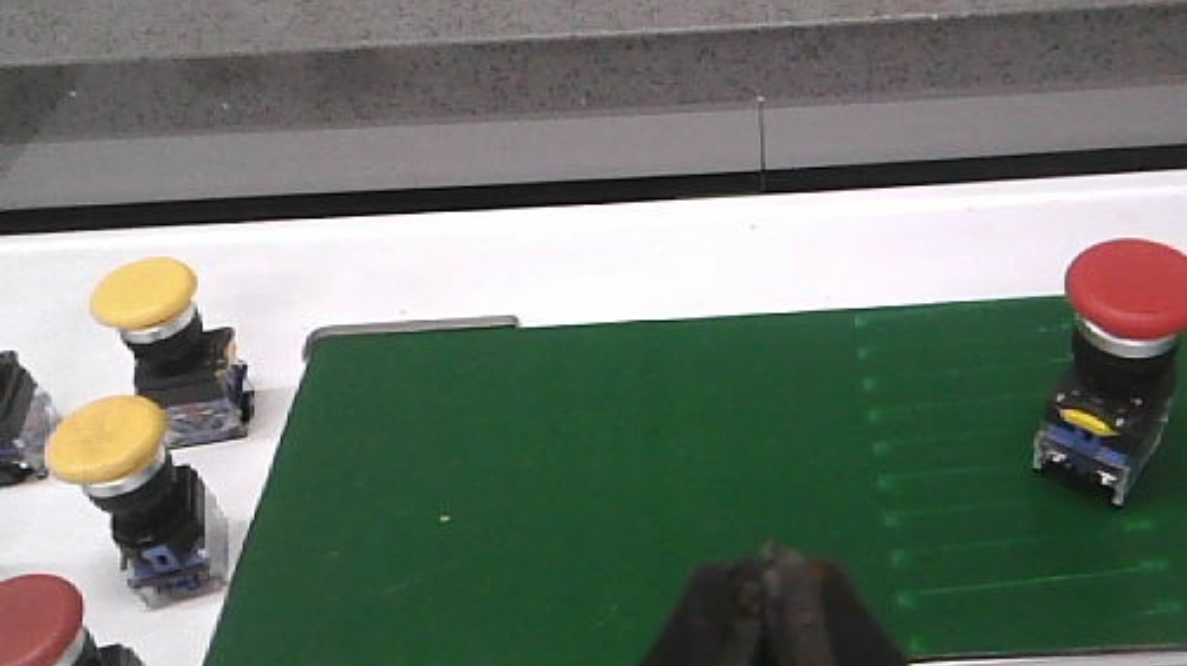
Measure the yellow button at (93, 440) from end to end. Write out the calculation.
True size ≈ 3.6 cm
Endpoints: (50, 440), (161, 440)
Size in pixels = 161 − 50 = 111 px
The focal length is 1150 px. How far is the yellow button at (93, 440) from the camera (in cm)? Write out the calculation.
Distance = focal length × true size ÷ size in pixels = 1150 × 3.6 ÷ 111 = 37.3 cm
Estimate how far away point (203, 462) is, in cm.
47.8
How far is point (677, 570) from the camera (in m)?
0.35
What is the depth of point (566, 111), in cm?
55.9
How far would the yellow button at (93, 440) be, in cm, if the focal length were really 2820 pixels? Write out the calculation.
Distance = focal length × true size ÷ size in pixels = 2820 × 3.6 ÷ 111 = 91.5 cm
